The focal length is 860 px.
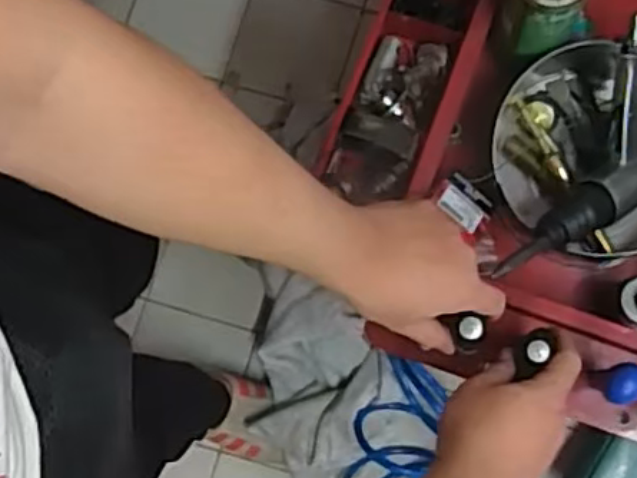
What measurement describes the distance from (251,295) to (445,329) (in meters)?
0.89

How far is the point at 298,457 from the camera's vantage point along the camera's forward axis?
133.6 cm

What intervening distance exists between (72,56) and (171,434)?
36.91 inches

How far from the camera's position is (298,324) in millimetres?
1380

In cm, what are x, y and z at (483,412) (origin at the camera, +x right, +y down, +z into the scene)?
(10.9, 11.5, 56.4)

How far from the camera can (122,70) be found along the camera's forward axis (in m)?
0.37

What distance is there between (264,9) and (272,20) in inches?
1.07

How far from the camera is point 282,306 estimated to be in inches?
54.67

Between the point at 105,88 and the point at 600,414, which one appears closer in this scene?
the point at 105,88

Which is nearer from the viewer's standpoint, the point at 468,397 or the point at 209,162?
the point at 209,162

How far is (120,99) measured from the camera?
376 mm

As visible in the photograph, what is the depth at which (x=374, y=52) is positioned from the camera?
0.83 meters

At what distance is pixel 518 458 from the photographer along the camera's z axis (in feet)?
1.80

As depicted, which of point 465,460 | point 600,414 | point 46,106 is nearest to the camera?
point 46,106

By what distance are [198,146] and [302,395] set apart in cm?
98.3

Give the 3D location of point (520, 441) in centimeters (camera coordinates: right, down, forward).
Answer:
(13.3, 13.3, 55.7)

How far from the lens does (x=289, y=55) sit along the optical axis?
1610 millimetres

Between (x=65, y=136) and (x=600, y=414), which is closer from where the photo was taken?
(x=65, y=136)

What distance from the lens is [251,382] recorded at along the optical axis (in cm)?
141.3

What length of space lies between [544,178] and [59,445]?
485 millimetres

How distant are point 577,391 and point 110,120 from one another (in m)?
0.51

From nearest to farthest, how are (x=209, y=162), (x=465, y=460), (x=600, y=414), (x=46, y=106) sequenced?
(x=46, y=106), (x=209, y=162), (x=465, y=460), (x=600, y=414)

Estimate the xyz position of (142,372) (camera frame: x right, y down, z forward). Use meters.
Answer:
(-0.238, 0.183, 1.205)
